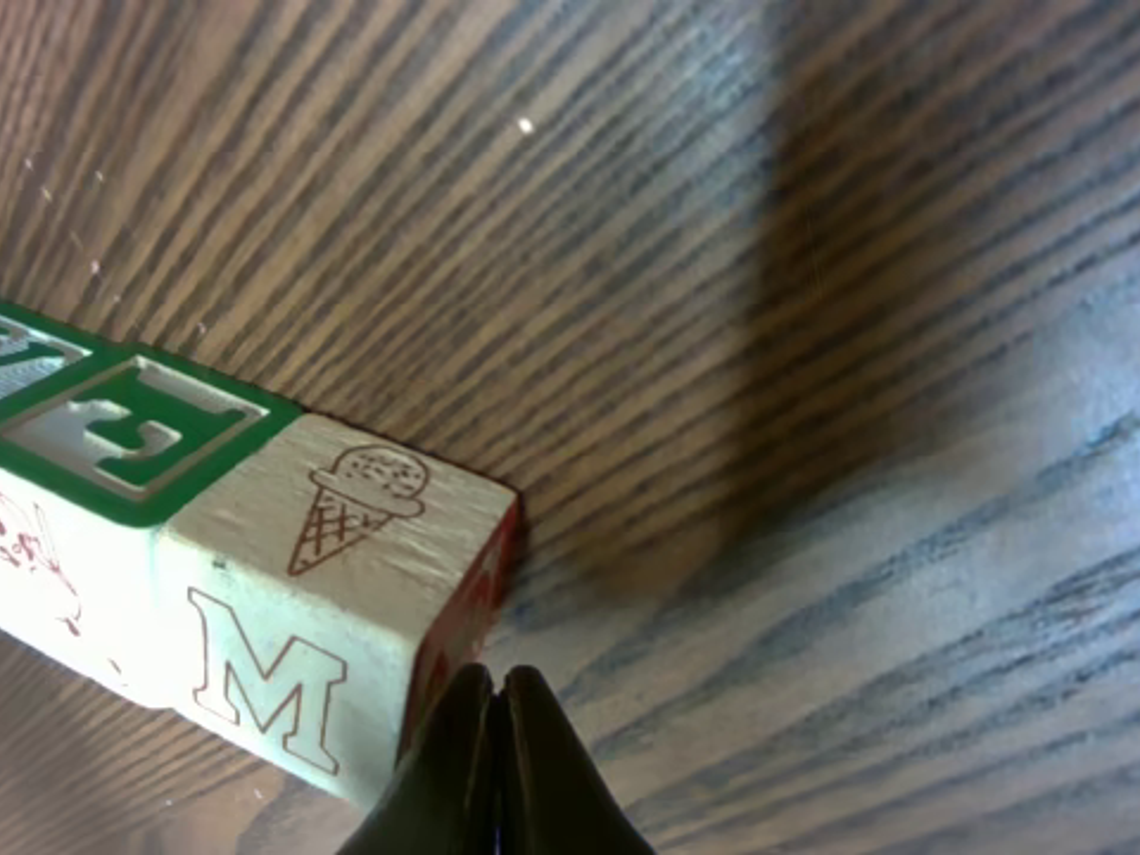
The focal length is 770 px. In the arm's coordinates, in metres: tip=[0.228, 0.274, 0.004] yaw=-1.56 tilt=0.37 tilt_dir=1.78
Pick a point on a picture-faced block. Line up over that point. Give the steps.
Picture-faced block: pixel (340, 542)
Going straight down, the gripper lands at: (531, 627)
Gap right in the picture ≈ -0.016 m
Gap up in the picture ≈ 0.024 m
Picture right, in the arm's axes = (cos(yaw), sin(yaw)) = (cos(-1.56), sin(-1.56)) = (0.011, -1.000)
Picture up, in the arm's axes = (-sin(yaw), cos(yaw)) = (1.000, 0.011)
Move = gap right × picture right + gap up × picture up = -0.016 × (0.011, -1.000) + 0.024 × (1.000, 0.011) = (0.024, 0.016) m
New position = tip + move = (0.228, 0.274) + (0.024, 0.016) = (0.252, 0.290) m
Distance to move = √(0.024² + 0.016²) = 0.029 m
Lined up before the move (within 0.02 m)? 0.029 ≥ 0.02, so no
